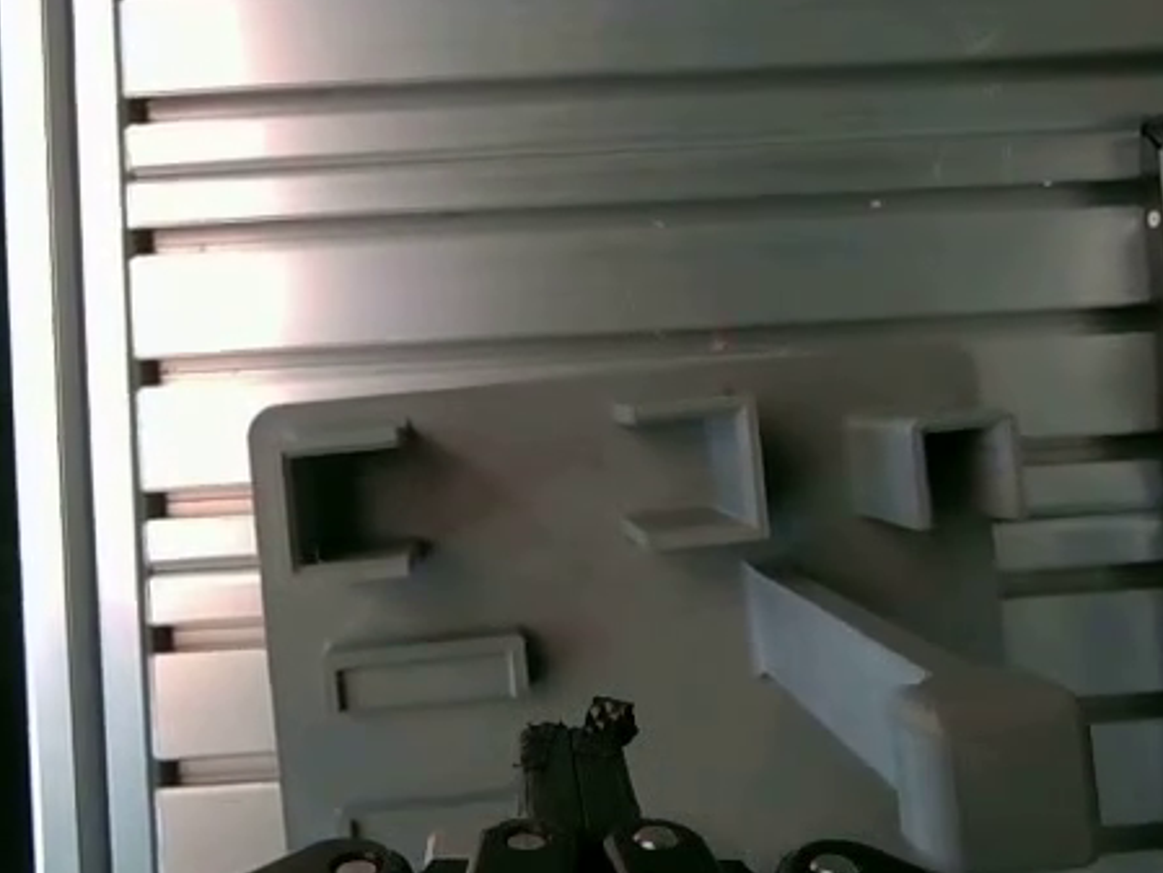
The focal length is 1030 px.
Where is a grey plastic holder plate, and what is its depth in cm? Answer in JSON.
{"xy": [576, 519], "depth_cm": 30.2}
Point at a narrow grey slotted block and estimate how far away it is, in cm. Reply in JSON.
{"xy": [980, 747], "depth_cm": 16.4}
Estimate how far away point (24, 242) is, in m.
0.307
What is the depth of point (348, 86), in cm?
31.2
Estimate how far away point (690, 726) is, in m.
0.301
